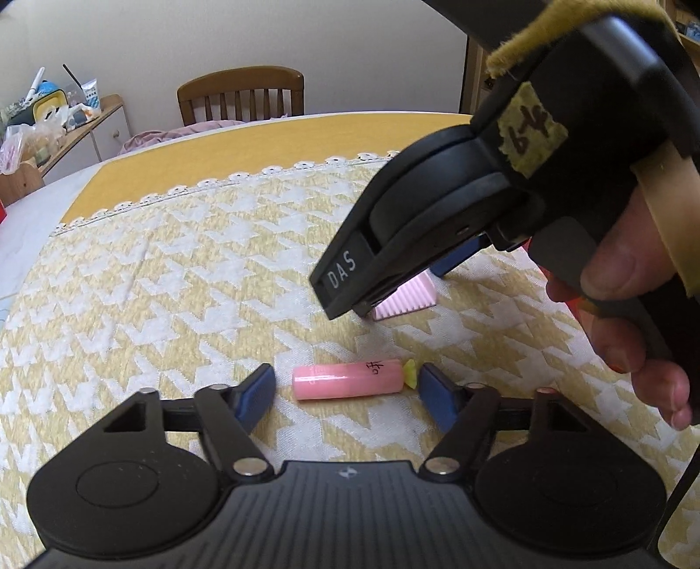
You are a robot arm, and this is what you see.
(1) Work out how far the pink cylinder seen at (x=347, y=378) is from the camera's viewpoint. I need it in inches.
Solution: It's about 5.8 inches away.
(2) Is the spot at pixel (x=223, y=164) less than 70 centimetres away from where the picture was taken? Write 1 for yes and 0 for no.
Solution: 1
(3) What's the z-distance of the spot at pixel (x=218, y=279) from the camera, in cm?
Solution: 21.6 centimetres from the camera.
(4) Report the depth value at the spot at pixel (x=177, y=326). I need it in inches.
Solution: About 7.4 inches.
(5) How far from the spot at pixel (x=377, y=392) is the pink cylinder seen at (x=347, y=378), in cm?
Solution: 1.7 centimetres
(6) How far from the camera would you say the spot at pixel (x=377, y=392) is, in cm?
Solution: 15.2 centimetres from the camera.
